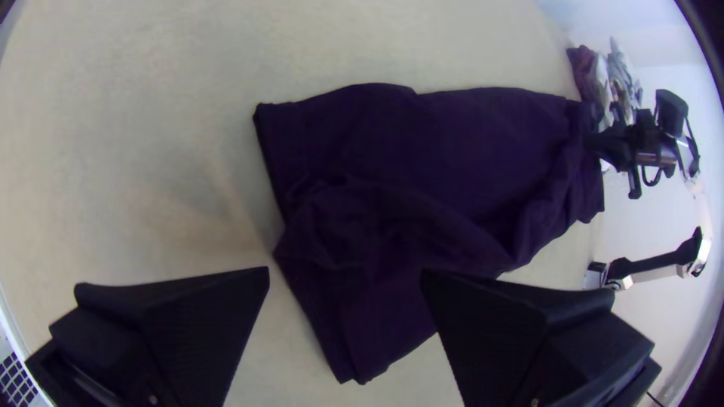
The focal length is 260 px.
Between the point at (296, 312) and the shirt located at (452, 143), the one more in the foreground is the point at (296, 312).
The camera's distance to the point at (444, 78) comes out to 18.5 cm.
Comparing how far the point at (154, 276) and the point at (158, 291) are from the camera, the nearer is the point at (158, 291).
